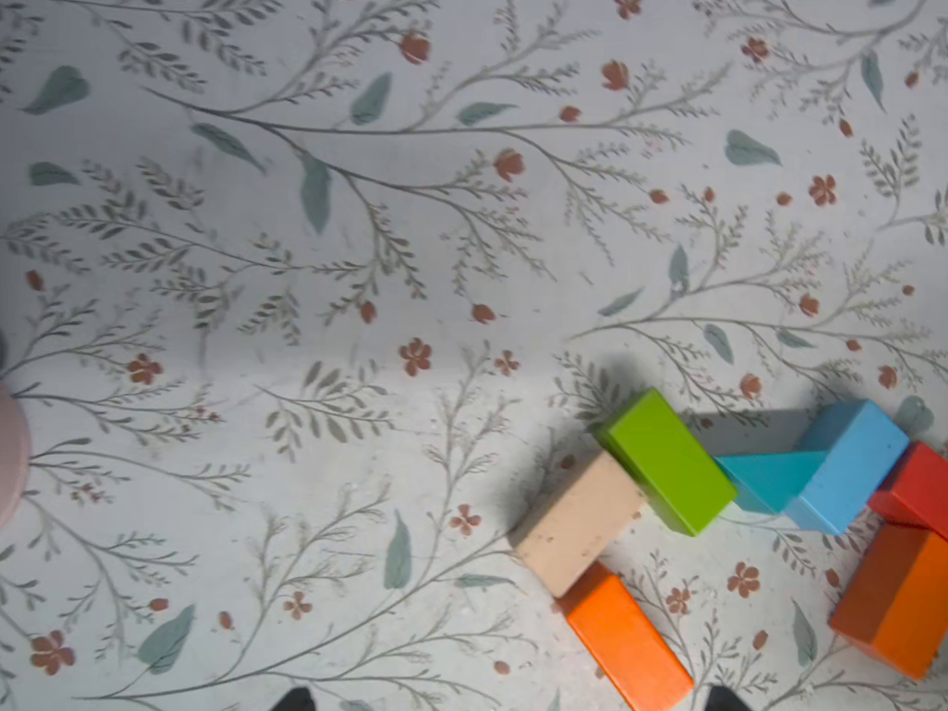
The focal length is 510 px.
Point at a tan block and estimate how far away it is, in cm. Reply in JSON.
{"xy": [595, 504], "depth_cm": 22.4}
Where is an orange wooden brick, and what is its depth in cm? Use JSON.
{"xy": [610, 624], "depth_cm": 22.1}
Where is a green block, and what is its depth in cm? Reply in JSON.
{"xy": [645, 438], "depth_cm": 22.8}
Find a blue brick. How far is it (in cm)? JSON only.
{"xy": [772, 478], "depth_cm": 23.3}
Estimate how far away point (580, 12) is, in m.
0.269
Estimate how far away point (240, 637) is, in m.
0.235
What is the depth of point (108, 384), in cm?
23.7
